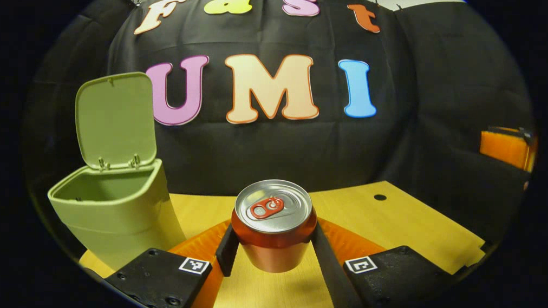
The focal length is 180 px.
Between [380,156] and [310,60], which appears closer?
[310,60]

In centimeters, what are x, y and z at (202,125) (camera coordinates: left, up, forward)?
(27.5, 12.1, 61.2)

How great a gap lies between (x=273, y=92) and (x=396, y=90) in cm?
55.2

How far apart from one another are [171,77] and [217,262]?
0.722 meters

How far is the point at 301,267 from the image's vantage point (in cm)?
30.2

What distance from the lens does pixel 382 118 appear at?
0.626m

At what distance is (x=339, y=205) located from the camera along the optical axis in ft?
1.788

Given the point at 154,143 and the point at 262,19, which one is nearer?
the point at 154,143

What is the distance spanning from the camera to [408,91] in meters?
0.563

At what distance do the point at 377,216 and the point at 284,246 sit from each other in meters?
0.494

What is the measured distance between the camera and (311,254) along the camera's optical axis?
0.340m

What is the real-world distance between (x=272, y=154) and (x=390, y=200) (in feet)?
1.659

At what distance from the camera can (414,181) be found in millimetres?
607

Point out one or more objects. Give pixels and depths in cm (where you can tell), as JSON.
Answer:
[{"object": "open bin", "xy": [115, 211]}, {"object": "table", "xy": [408, 221], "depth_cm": 37.5}, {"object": "can", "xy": [273, 224], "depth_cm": 10.3}]

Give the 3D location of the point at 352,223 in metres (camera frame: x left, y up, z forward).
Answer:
(-0.230, -0.237, 0.438)

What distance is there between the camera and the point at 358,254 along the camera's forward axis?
0.251 ft

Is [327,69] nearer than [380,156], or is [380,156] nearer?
[327,69]

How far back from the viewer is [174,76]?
1.764ft
